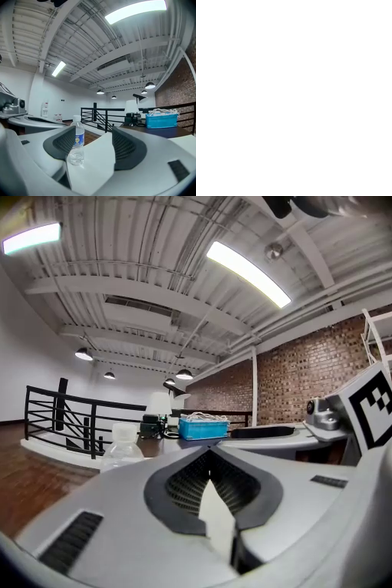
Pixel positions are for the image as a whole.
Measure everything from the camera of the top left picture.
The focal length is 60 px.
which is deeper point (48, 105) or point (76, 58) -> Point (48, 105).
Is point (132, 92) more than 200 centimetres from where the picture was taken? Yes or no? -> Yes.
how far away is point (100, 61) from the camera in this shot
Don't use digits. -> One hundred ninety-nine centimetres.
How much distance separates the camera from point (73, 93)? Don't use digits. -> Three hundred seventy centimetres.
